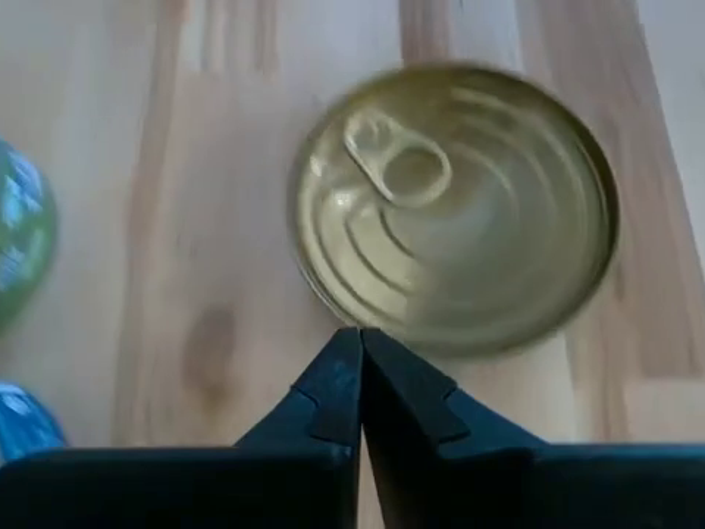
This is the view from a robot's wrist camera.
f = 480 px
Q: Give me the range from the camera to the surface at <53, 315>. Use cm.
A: 15.3 centimetres.
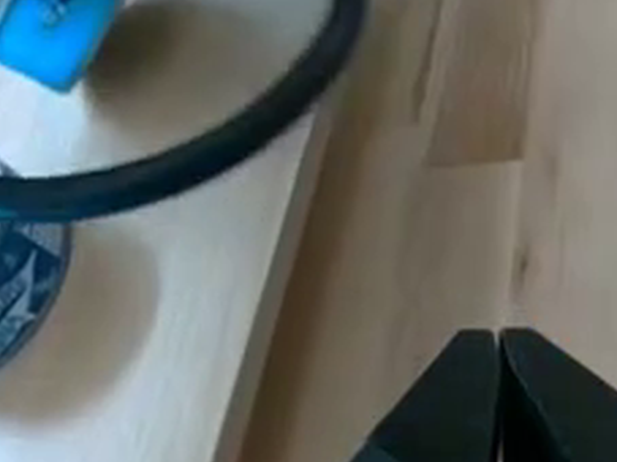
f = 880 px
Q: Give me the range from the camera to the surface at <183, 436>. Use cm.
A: 27.0 centimetres.
